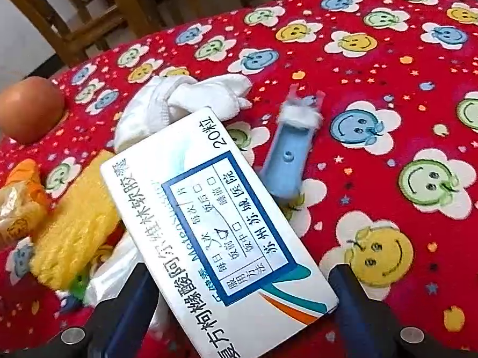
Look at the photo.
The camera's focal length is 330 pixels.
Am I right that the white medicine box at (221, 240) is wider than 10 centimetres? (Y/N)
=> N
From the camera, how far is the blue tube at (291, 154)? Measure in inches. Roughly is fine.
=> About 6 inches
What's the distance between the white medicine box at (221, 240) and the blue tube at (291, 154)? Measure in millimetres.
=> About 69 millimetres
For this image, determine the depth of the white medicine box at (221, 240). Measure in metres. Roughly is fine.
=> About 0.11 metres
